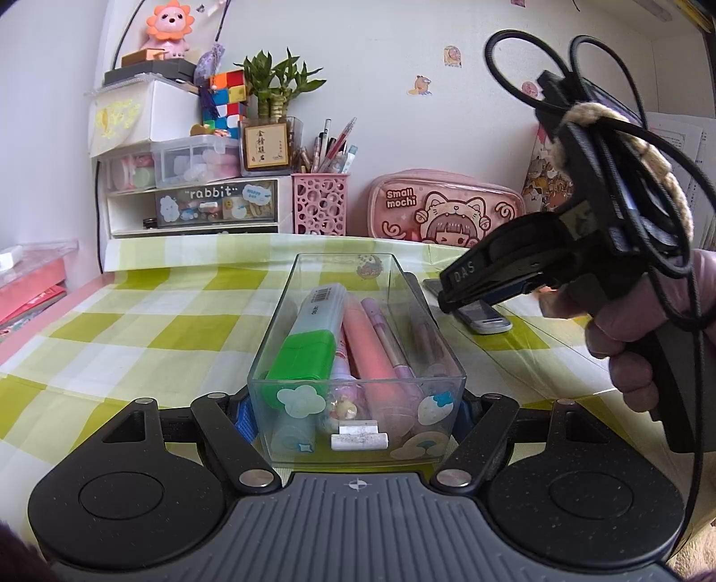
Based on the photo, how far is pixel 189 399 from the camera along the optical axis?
0.15 m

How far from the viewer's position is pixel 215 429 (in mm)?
76

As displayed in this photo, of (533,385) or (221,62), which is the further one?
(221,62)

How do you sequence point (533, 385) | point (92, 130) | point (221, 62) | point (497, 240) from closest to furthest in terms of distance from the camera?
point (497, 240)
point (533, 385)
point (92, 130)
point (221, 62)

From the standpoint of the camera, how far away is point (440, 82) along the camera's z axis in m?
0.41

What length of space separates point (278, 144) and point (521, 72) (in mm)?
400

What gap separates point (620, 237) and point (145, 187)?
1.319 ft

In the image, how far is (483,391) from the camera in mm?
162

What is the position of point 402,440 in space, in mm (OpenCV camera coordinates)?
(15, 46, 104)

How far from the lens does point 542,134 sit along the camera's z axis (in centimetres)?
41.4

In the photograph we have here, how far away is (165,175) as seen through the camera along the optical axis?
29.6cm

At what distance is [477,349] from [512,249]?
0.282ft

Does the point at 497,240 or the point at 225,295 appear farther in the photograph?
the point at 225,295

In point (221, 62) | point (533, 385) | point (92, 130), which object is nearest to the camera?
point (533, 385)

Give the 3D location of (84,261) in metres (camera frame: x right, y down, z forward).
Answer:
(-0.473, -0.071, 0.436)

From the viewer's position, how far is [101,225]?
1.026ft

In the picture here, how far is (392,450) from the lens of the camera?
0.10 meters

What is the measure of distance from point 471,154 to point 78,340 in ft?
1.74

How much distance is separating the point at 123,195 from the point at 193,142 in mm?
121

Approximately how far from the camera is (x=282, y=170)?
391 millimetres

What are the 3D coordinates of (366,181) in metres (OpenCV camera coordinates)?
(0.014, -0.175, 0.464)

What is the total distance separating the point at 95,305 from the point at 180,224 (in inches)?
5.12
